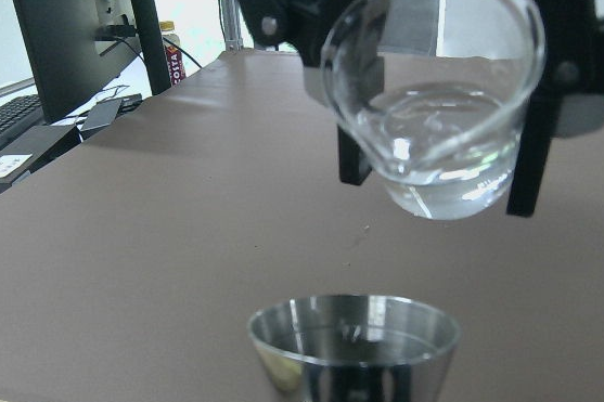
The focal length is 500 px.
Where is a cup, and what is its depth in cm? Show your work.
Location: (433, 59)
Edge pixels: (323, 55), (523, 112)
Span in the image = √((523 - 323)² + (112 - 55)²) = 208 px
Actual span ≈ 6.7 cm
Distance from the camera = focal length × actual span / span in the image = 500 × 6.7 / 208 = 16.1 cm
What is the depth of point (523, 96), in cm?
14.9
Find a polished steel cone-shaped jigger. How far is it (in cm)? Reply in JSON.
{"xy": [356, 365], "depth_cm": 9.3}
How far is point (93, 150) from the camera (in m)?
0.72
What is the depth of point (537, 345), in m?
0.37
